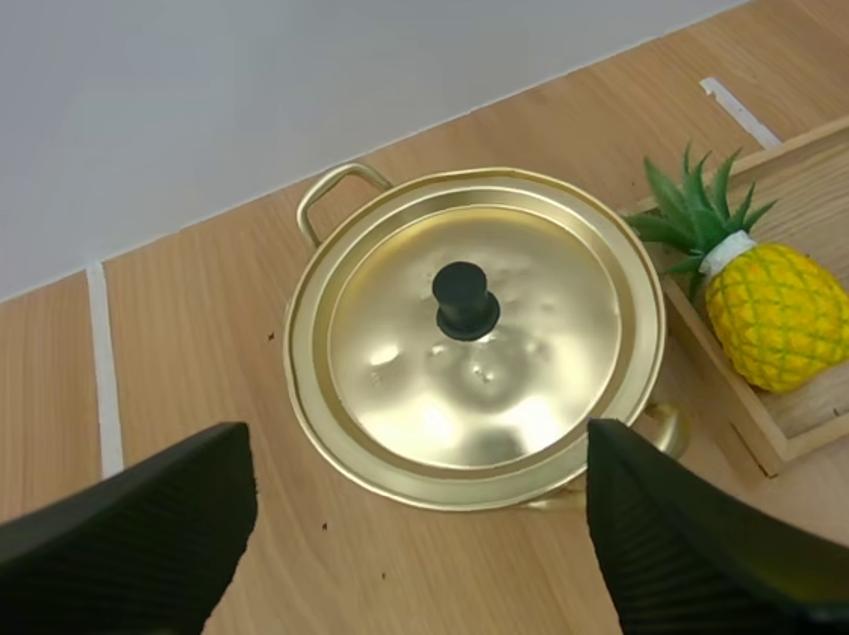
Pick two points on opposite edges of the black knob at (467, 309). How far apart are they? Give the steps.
True size ≈ 3.4 cm
Endpoints: (460, 262), (472, 340)
Apparent size = √((472 - 460)² + (340 - 262)²) = 79 px
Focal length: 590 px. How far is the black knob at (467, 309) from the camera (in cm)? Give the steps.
Depth = focal length × true size / apparent size = 590 × 3.4 / 79 = 25.4 cm
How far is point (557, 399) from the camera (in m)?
0.240
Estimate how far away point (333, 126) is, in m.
0.401
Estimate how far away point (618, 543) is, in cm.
9.7
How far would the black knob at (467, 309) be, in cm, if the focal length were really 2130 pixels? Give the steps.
Depth = focal length × true size / apparent size = 2130 × 3.4 / 79 = 91.7 cm
